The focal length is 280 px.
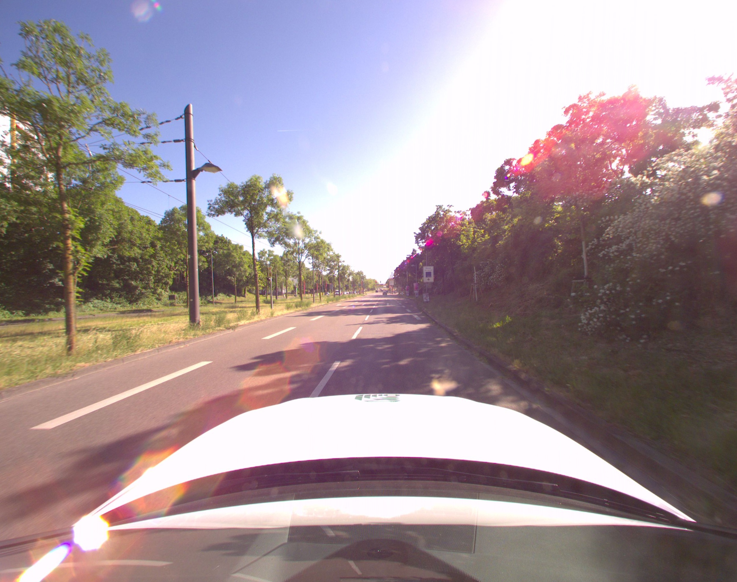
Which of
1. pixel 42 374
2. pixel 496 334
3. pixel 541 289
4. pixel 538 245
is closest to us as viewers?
pixel 42 374

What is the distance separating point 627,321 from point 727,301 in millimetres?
1826

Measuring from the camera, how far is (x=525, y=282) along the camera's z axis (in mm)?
15576

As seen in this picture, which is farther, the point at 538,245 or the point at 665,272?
the point at 538,245

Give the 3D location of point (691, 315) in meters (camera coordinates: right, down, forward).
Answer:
(6.60, 0.53, 5.73)

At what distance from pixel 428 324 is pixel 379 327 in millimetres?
2467

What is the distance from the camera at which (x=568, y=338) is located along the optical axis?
6.70 m

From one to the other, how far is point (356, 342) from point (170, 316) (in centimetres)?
1657

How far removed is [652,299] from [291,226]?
14.3m

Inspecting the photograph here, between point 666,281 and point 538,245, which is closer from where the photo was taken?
point 666,281

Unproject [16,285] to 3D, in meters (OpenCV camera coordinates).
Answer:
(-32.21, -0.38, 24.89)

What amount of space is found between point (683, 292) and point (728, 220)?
2075 millimetres

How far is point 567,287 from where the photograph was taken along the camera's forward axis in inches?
383

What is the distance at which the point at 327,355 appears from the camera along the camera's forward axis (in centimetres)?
673

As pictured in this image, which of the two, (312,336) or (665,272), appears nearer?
(665,272)

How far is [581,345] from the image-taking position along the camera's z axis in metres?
6.08

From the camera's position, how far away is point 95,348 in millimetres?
6455

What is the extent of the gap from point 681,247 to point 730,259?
2042 millimetres

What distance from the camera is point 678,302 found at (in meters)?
5.15

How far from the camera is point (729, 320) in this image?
5.07 m

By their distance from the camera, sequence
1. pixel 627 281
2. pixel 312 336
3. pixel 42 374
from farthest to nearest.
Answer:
pixel 312 336 > pixel 627 281 > pixel 42 374

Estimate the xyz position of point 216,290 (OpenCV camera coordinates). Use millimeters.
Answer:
(-29961, 205, 52569)

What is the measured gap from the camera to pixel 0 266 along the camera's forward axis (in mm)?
26445
